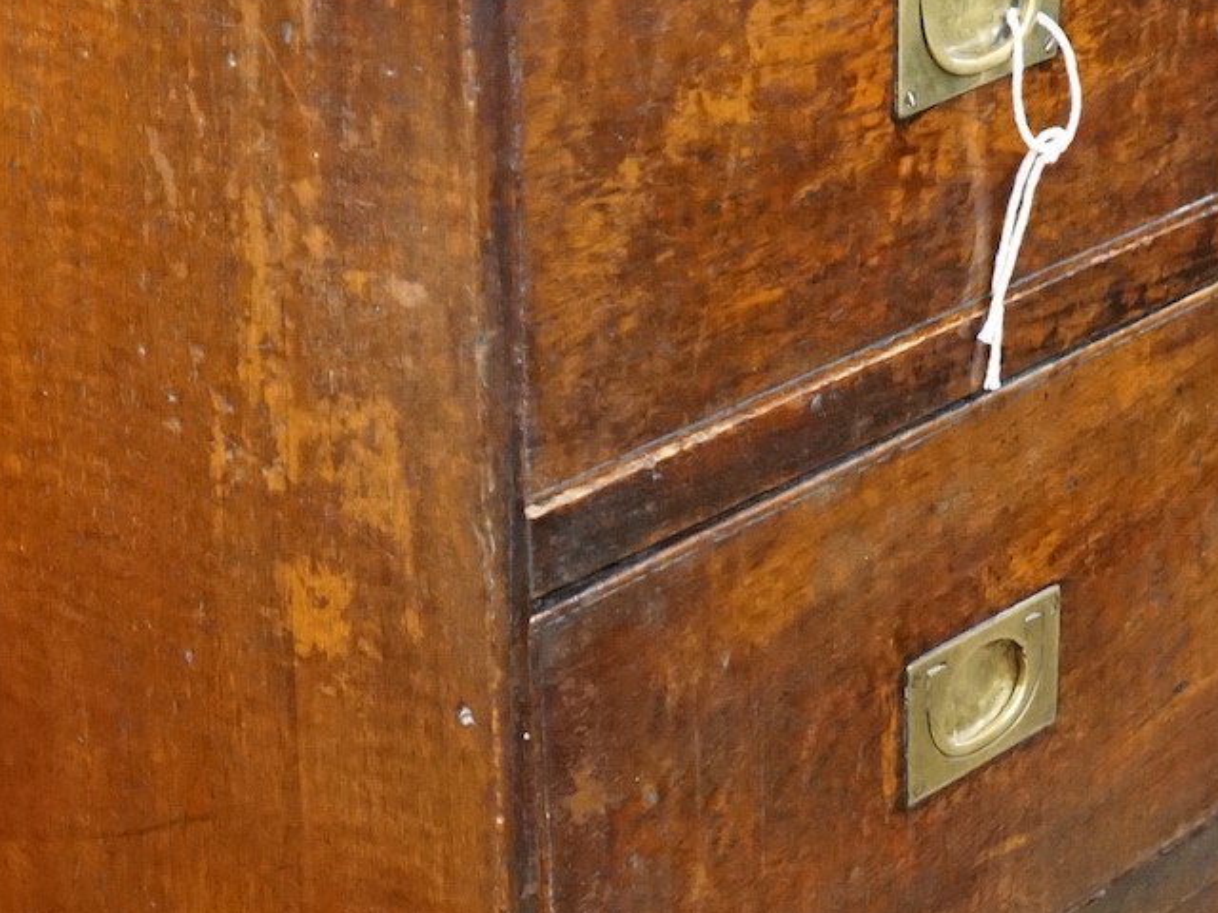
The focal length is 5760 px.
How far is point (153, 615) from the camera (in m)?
1.884
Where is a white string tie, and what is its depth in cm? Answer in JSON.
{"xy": [1026, 170], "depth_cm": 192.4}
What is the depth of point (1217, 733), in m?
2.149
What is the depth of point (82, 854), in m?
1.957
